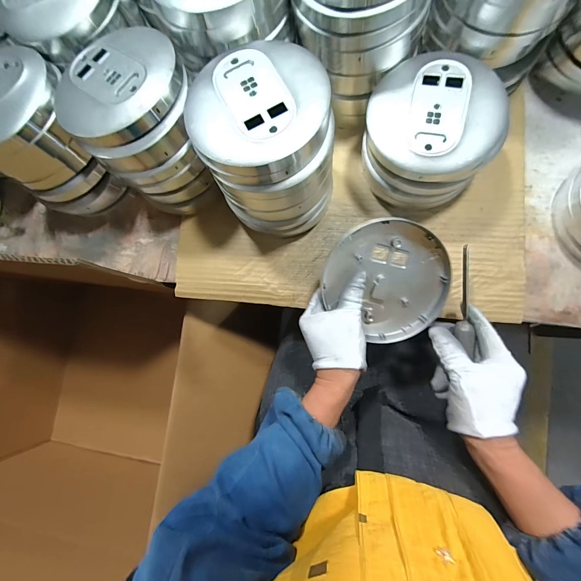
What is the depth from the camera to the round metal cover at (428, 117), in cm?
31.5
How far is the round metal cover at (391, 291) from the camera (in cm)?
33.3
